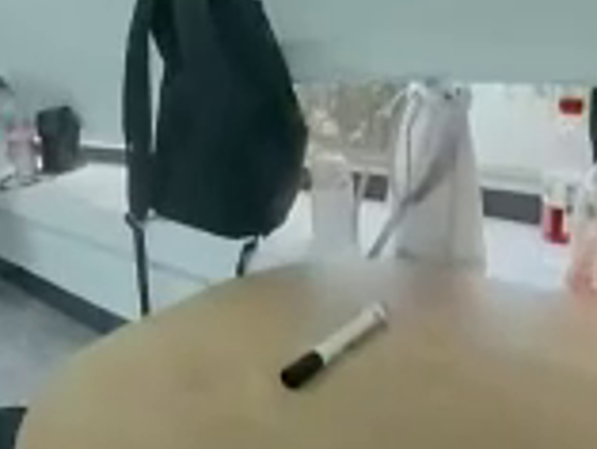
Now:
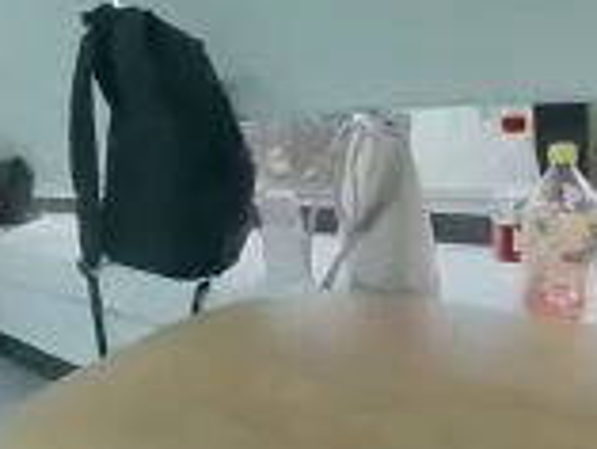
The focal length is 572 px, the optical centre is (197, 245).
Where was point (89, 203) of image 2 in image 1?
[139, 157]
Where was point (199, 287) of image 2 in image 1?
[246, 246]
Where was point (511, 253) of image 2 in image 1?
[559, 234]
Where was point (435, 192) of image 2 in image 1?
[488, 167]
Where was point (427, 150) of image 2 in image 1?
[484, 125]
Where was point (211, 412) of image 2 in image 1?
[257, 372]
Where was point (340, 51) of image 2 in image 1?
[400, 19]
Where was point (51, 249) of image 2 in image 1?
[97, 199]
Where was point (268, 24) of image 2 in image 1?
out of view
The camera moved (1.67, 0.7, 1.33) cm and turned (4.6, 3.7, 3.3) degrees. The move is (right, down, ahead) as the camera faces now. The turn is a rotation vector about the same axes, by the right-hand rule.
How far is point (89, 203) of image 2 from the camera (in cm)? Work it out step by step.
Match in image 1: (139, 157)
Lens distortion: small
Without the rotation = (139, 157) rotated by (-4.6, -3.7, -3.3) degrees = (98, 207)
Parallax in x = 98 - 89 = 9 px, too small to triangulate
Depth by eye ≈ 108.8 cm
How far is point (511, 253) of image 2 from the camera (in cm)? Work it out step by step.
Match in image 1: (559, 234)
Lens distortion: too large to triangulate
Depth by eye ≈ 73.4 cm
